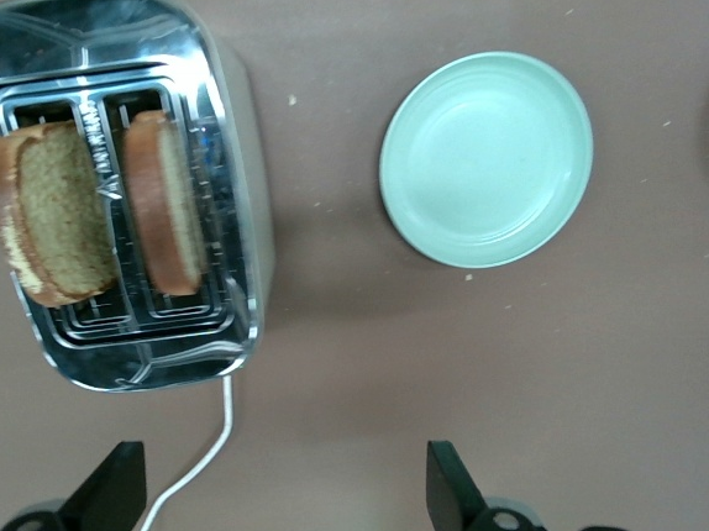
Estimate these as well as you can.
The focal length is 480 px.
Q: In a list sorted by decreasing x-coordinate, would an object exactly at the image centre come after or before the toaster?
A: Before.
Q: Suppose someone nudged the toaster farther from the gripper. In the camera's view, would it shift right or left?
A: Left.
